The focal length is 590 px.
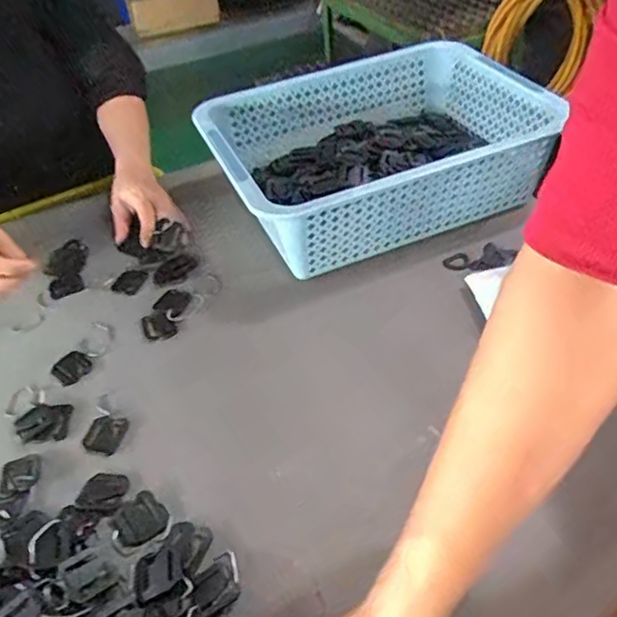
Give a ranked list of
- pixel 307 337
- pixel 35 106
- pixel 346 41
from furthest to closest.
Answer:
1. pixel 346 41
2. pixel 35 106
3. pixel 307 337

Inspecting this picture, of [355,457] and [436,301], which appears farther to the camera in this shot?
[436,301]

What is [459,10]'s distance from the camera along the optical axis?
2485 mm

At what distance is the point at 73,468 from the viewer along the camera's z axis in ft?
1.704

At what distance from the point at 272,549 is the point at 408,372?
0.196 meters

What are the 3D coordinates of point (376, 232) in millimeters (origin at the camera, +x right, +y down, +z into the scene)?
(77, -85, 670)

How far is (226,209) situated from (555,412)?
599 millimetres

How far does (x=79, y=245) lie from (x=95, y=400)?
0.265 metres

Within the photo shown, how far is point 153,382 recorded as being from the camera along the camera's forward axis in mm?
584

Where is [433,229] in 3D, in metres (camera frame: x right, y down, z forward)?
(0.149, -0.094, 0.709)

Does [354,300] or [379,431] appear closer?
[379,431]

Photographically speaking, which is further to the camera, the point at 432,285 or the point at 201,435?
the point at 432,285

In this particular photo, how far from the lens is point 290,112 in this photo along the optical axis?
84.3 cm

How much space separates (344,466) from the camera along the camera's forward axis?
1.617 ft

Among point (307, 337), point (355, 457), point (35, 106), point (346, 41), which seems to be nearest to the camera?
point (355, 457)

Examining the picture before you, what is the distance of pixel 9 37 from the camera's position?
0.614m

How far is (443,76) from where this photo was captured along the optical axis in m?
0.876

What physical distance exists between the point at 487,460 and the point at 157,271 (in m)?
0.518

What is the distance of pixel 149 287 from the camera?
2.297 feet

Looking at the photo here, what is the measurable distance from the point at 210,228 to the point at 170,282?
11.2 cm

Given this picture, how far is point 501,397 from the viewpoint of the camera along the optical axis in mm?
293

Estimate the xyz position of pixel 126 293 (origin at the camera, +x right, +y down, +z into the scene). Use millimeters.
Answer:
(-214, -17, 696)

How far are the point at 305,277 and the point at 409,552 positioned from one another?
1.370 feet
